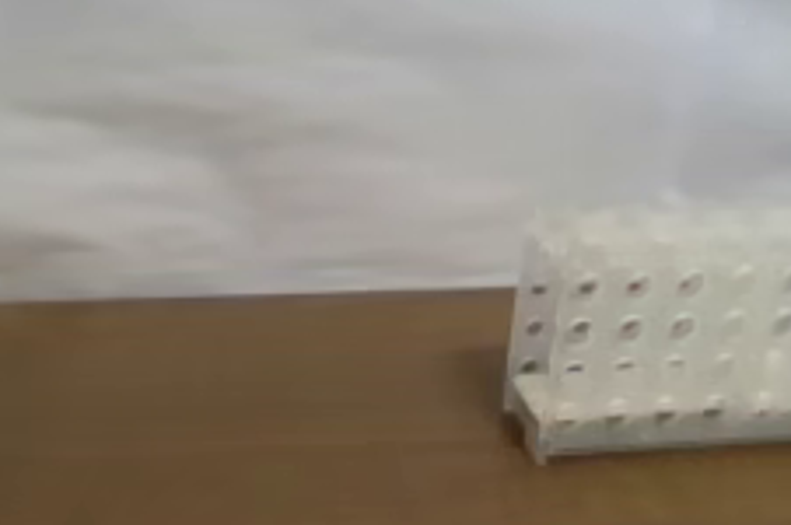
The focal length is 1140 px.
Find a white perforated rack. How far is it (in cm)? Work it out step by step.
Location: (719, 323)
Edge pixels: (729, 211), (742, 442)
Span in pixels = √((742 - 729)² + (442 - 211)²) = 231 px
Physical span ≈ 9.9 cm
Distance from the camera = focal length · physical span / span in pixels = 1140 · 9.9 / 231 = 48.9 cm
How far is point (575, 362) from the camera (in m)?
0.465
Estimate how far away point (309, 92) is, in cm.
59.0
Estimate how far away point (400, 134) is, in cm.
60.4
